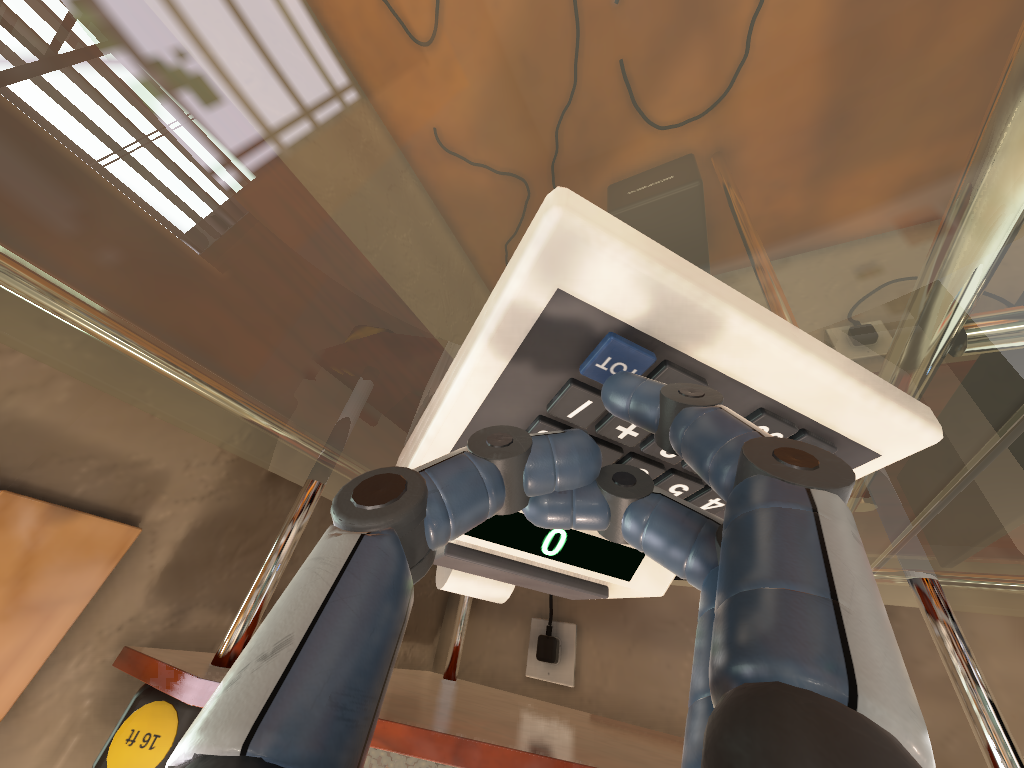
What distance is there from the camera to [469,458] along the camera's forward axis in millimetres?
93

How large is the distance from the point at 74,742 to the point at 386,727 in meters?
0.299

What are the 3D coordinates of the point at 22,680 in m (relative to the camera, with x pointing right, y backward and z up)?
(-0.381, -0.280, -0.230)

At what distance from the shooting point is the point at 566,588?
0.779 feet

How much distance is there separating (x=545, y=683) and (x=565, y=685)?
1.48 inches

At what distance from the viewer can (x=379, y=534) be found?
0.226ft

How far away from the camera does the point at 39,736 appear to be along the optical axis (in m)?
0.294

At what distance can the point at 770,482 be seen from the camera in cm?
6.4

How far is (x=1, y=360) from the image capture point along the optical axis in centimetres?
30.4

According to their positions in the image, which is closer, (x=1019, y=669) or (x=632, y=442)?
(x=632, y=442)

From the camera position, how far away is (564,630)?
611 mm

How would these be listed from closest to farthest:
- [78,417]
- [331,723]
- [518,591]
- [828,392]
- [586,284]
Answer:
[331,723] < [586,284] < [828,392] < [78,417] < [518,591]

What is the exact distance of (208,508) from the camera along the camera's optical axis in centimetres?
41.4

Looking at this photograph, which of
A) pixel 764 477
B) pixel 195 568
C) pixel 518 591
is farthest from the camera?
pixel 518 591

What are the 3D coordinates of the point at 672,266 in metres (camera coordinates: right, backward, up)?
(0.052, -0.117, 0.038)

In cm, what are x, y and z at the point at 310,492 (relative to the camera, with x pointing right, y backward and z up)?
(-23.2, -41.5, -12.5)

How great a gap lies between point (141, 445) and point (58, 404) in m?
0.070

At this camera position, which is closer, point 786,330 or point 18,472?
point 786,330

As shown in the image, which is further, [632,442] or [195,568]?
[195,568]

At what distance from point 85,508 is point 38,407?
9.9cm

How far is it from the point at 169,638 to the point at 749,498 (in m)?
0.554

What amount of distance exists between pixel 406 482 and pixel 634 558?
20.8cm

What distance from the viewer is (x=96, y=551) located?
1.058 feet
